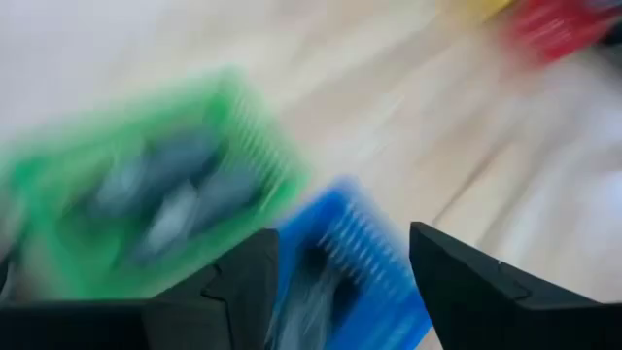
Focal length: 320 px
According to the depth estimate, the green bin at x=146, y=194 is 22.8 cm from the camera.
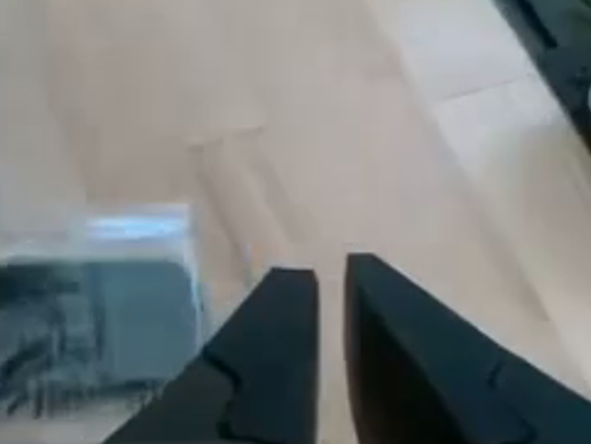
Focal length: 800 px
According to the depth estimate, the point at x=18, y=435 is 13.8 cm from the camera.
